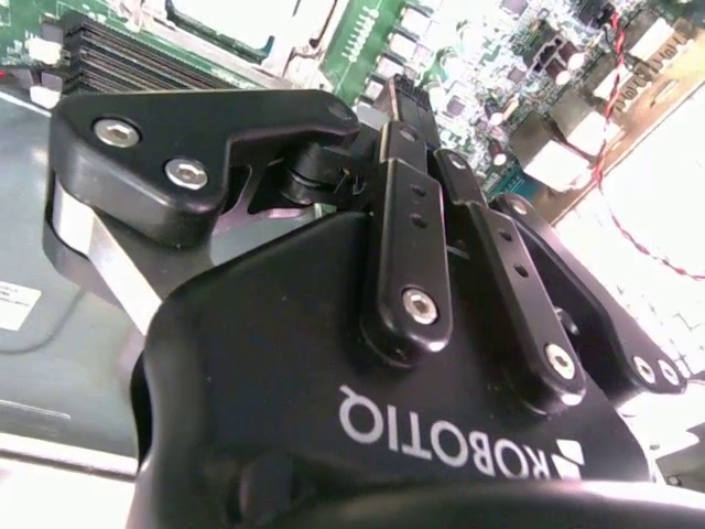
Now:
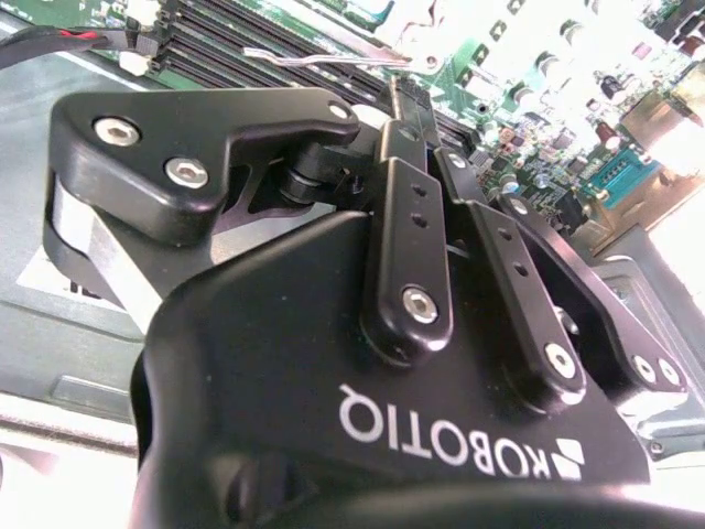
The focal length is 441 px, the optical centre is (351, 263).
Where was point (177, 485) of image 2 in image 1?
on the gripper
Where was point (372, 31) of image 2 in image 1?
[260, 63]
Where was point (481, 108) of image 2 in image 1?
hidden
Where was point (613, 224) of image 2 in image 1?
hidden
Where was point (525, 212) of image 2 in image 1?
on the gripper
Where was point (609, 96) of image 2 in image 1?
[489, 117]
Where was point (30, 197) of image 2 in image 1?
out of view
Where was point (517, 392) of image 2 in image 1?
on the gripper
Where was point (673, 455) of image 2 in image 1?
hidden
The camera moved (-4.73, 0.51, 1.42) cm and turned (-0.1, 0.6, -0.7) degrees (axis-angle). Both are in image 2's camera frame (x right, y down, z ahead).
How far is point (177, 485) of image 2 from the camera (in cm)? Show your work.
In image 1: it moves with the camera, so can't triangulate
Estimated depth ≈ 4.4 cm
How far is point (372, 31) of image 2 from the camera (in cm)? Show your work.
In image 1: (260, 63)
Lens distortion: small
With the camera's turn undone = (260, 63) rotated by (0.1, -0.6, 0.7) degrees = (258, 61)
Parallax in x = 258 − 372 = -114 px
Pixels from centre = 258 − 351 = -93 px
Depth = (focal length × move right − pixels from centre × move ahead) / parallax = (441 × (-4.73) − (-93) × 1.42) / (-114) = (-2085.93 − (-132.06)) / (-114) = -1953.87 / (-114) = 17.1 cm
